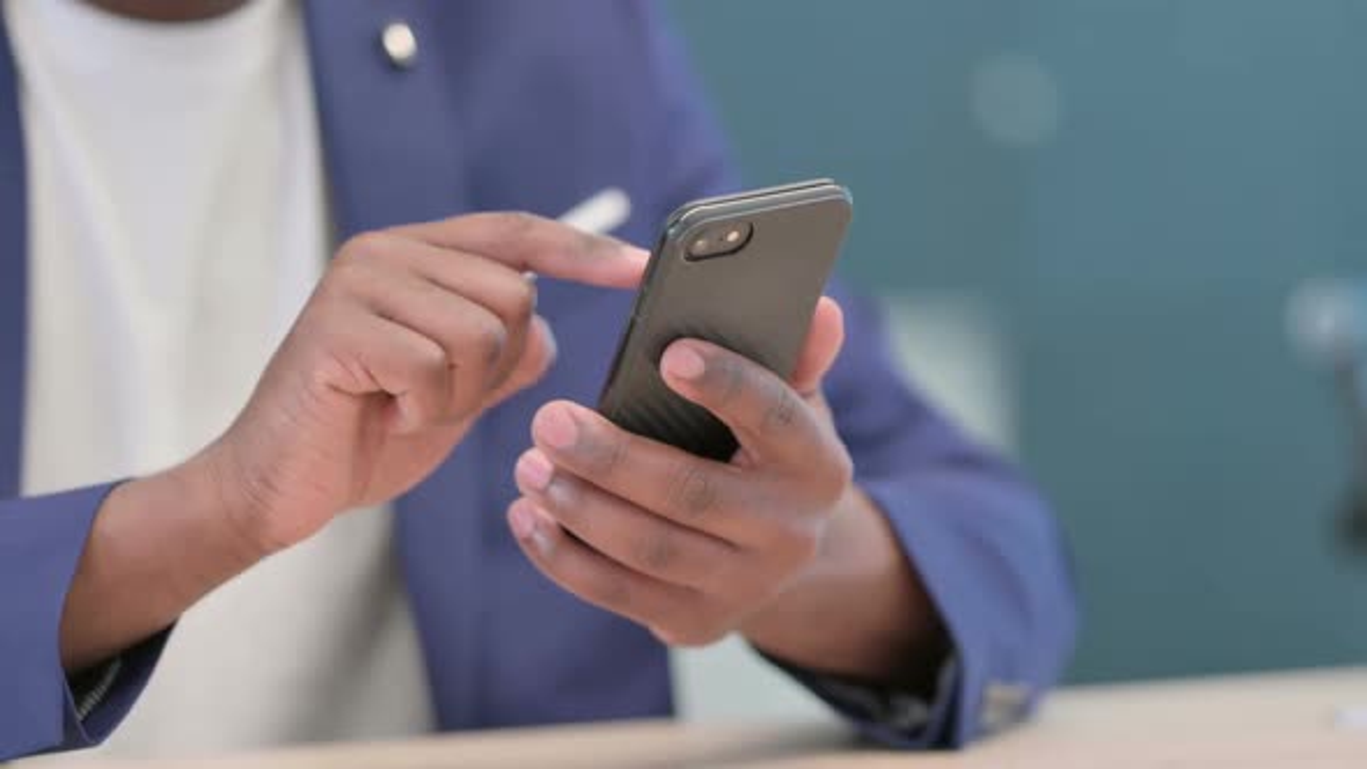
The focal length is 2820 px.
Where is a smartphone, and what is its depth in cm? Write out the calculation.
Pixel: (726, 302)
Edge pixels: (626, 429), (821, 179)
Apparent size = √((821 - 626)² + (429 - 179)²) = 317 px
True size ≈ 11.3 cm
Depth = focal length × true size / apparent size = 2820 × 11.3 / 317 = 100.5 cm
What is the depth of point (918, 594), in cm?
125.4
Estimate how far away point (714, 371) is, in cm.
100.0
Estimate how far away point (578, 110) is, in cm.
139.1
